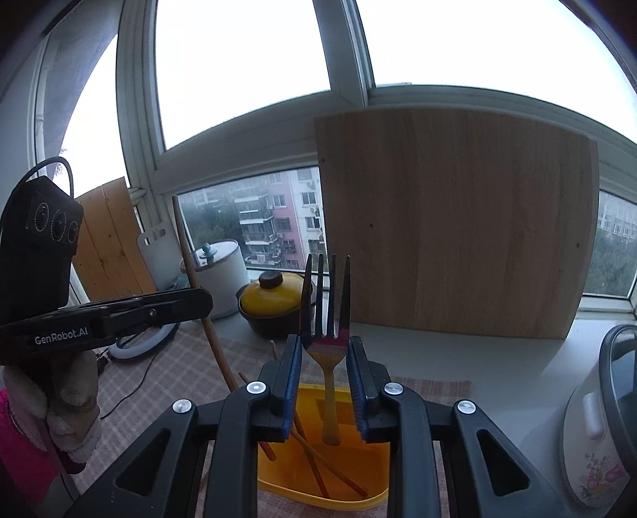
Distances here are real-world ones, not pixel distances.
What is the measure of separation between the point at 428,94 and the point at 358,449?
1.962ft

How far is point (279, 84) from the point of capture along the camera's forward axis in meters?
0.409

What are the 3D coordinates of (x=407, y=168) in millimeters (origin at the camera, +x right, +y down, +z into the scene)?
(142, -177, 354)

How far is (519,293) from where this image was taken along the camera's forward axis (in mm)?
344

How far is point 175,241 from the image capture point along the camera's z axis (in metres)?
0.778

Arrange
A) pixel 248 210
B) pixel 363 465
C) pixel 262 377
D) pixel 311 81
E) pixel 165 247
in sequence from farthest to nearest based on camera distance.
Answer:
pixel 165 247
pixel 248 210
pixel 311 81
pixel 363 465
pixel 262 377

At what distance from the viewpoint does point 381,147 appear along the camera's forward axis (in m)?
0.356

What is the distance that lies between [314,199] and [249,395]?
0.550m

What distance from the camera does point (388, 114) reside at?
326mm

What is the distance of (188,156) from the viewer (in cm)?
56.0

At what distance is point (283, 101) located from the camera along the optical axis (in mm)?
415

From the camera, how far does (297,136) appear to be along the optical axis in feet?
1.402

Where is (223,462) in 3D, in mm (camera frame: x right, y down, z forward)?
(-25, 48, 46)

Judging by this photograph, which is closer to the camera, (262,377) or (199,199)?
(262,377)

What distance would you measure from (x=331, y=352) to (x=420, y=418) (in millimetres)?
60

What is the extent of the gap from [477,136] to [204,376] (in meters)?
0.657

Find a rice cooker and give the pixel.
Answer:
[605,418]

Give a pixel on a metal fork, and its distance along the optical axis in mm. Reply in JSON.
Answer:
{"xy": [327, 343], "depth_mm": 115}

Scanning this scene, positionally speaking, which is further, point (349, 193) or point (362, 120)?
point (349, 193)
